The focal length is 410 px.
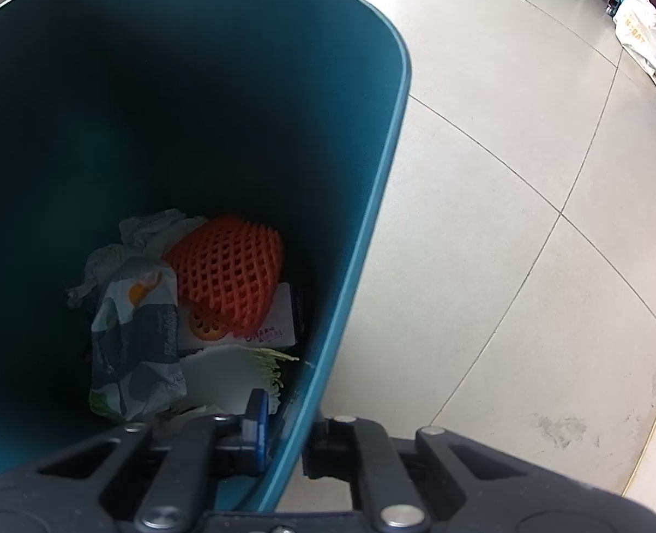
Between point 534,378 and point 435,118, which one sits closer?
point 534,378

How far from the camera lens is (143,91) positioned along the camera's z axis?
0.18m

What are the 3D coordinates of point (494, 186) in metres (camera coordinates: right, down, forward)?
(0.195, -0.096, 0.442)

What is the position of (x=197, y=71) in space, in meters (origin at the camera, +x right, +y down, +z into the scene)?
(-0.057, -0.090, 0.163)

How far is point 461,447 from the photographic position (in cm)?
8.1

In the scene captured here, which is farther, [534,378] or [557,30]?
[557,30]

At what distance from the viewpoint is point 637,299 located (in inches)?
16.12

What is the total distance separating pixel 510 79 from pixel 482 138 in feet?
0.54

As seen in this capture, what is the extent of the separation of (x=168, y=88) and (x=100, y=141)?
60 millimetres

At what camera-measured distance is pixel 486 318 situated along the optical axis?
0.38 m

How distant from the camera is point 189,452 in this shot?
75 mm

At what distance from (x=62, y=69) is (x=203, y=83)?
0.08 m

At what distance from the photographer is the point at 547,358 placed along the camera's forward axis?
368 millimetres

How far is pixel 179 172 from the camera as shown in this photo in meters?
0.23

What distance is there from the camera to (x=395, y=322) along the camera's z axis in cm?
36.9

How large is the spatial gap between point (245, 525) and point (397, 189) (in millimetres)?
404

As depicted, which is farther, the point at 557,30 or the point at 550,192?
the point at 557,30
